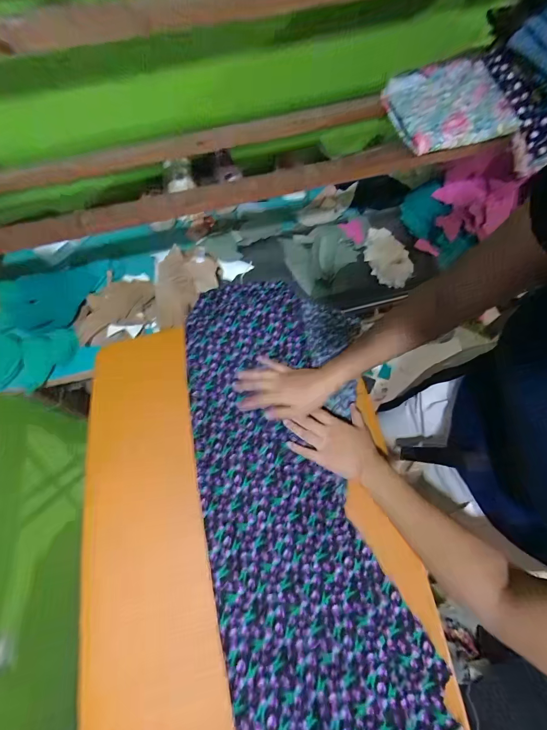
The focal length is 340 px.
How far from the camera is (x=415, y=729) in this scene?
40.9 centimetres

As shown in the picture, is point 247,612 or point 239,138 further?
point 239,138

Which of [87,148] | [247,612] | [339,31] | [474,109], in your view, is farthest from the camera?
[87,148]

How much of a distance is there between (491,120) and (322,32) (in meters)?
0.410

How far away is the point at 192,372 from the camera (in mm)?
596

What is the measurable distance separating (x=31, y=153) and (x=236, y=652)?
3.599 ft

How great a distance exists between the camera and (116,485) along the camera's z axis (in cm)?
72.8

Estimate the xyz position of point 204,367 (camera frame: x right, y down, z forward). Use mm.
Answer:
(-121, 4, 601)

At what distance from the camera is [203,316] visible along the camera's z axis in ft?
2.111

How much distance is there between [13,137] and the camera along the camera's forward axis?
770 millimetres

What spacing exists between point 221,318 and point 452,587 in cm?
49.7

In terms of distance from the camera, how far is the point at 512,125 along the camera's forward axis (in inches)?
22.80

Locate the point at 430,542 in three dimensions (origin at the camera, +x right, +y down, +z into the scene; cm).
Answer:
(16.9, 19.0, 36.4)

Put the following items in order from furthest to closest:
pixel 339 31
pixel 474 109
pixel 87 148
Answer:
pixel 87 148, pixel 339 31, pixel 474 109

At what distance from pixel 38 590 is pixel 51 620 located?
0.081 m

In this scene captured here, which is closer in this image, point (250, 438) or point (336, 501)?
point (336, 501)

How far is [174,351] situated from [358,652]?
603 mm

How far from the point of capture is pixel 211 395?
589mm

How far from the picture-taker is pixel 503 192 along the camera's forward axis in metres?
0.835

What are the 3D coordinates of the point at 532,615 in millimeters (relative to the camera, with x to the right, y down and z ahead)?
(192, 185, 251)

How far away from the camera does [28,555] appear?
0.901 m

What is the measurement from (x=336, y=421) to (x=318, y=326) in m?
0.195

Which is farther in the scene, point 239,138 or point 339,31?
point 339,31
